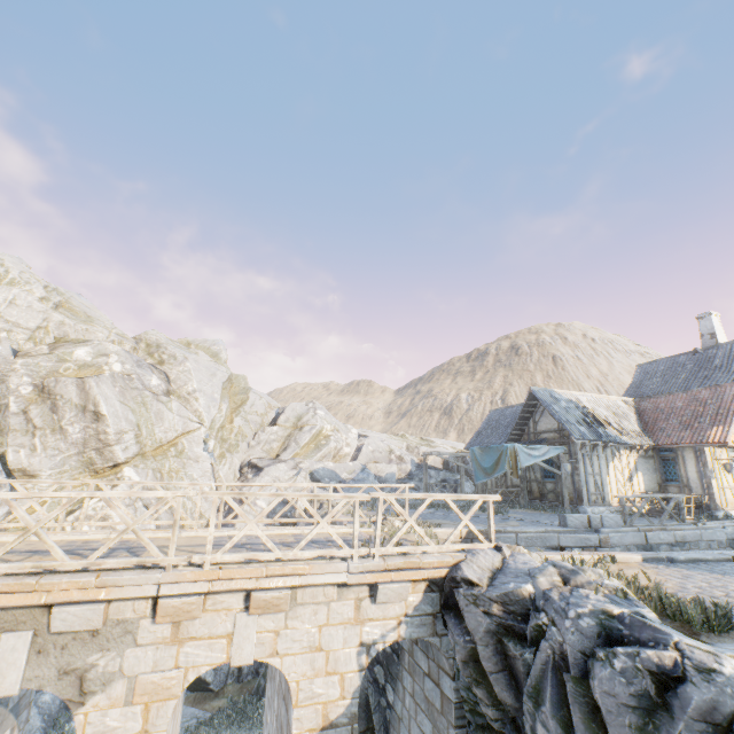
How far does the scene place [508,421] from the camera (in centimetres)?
2503

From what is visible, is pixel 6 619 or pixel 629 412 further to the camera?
pixel 629 412

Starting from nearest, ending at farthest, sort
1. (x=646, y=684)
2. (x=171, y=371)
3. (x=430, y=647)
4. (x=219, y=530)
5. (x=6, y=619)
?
(x=646, y=684) → (x=6, y=619) → (x=430, y=647) → (x=219, y=530) → (x=171, y=371)

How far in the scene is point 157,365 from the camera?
1046 inches

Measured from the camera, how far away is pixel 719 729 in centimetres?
331

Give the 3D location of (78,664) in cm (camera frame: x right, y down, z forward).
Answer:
(-419, 432, 533)

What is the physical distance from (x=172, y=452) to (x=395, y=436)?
1096 inches

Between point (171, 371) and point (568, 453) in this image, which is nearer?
point (568, 453)

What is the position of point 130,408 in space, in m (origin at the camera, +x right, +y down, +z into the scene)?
(-13.92, 2.46, 21.58)

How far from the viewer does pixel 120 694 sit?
5395 mm

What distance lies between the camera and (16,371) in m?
19.2

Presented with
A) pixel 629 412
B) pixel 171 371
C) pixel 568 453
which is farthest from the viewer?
pixel 171 371

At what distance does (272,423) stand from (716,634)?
29.0 metres

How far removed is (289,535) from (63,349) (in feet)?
66.2

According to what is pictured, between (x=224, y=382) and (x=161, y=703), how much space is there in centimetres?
2561

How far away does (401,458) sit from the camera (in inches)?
1235

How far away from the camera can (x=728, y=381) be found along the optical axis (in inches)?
814

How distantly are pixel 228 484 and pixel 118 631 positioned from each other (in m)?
4.63

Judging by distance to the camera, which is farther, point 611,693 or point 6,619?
point 6,619

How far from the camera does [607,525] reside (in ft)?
39.3

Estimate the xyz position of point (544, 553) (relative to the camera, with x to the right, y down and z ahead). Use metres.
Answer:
(3.79, 3.99, 7.86)

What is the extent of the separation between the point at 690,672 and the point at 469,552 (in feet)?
13.5

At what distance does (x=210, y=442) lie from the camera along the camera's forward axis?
78.3 feet
